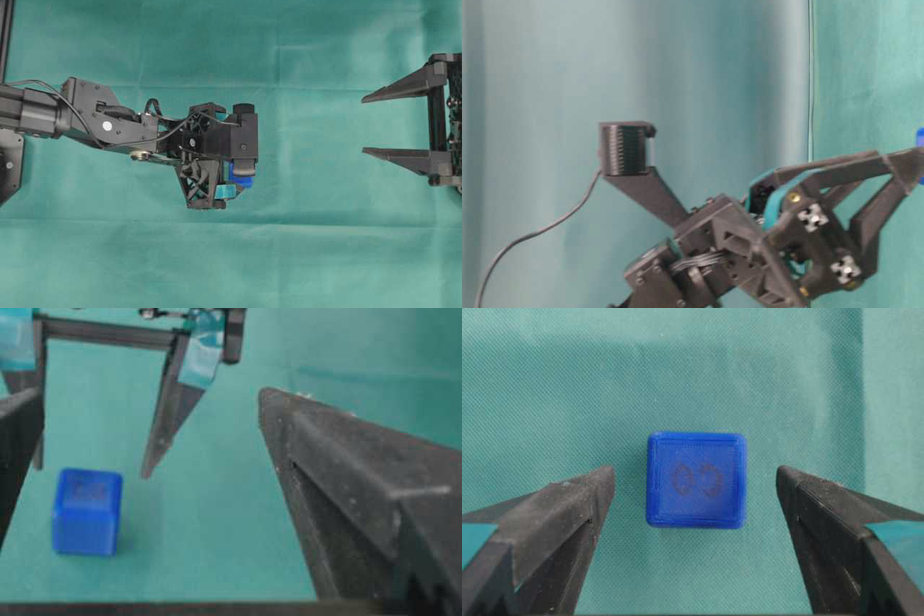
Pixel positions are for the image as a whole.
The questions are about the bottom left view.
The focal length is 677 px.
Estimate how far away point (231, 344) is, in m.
0.312
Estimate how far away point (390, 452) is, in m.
0.109
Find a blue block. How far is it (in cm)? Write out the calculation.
Location: (86, 510)
Edges: (83, 555), (89, 470)
Apparent size = sqrt((89 - 83)**2 + (555 - 470)**2) = 85 px
Physical size ~ 5.2 cm
Depth = focal length * physical size / apparent size = 677 * 5.2 / 85 = 41.4 cm
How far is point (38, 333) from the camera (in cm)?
30.6
